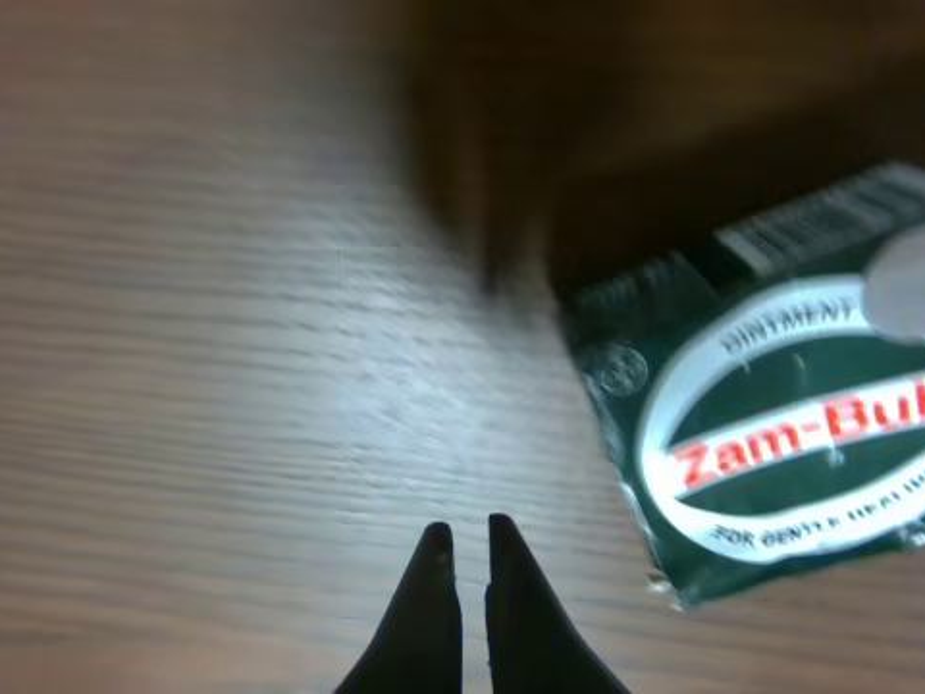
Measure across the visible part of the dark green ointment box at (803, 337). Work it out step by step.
Real size ≈ 6.2 cm
Edges: (769, 210), (863, 556)
Size in pixels = √((863 − 769)² + (556 − 210)²) = 359 px
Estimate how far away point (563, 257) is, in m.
0.120
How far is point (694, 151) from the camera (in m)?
0.110
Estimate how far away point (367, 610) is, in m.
0.164
